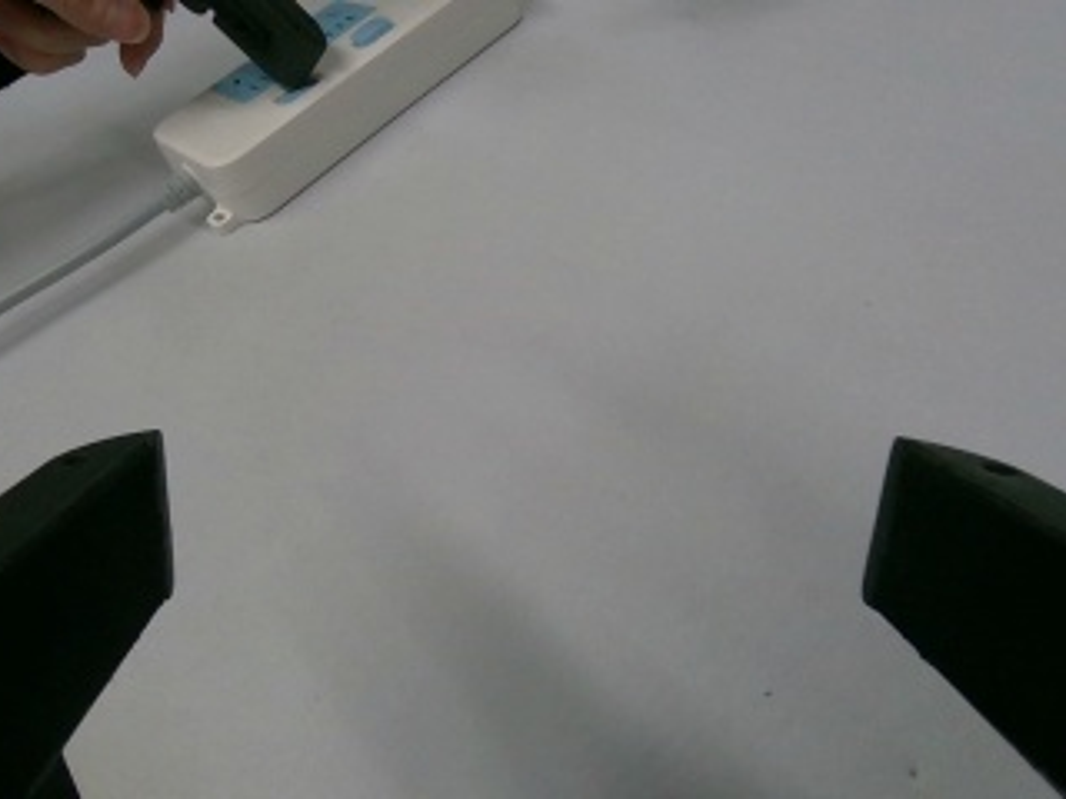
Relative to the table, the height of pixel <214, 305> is 0 inches.
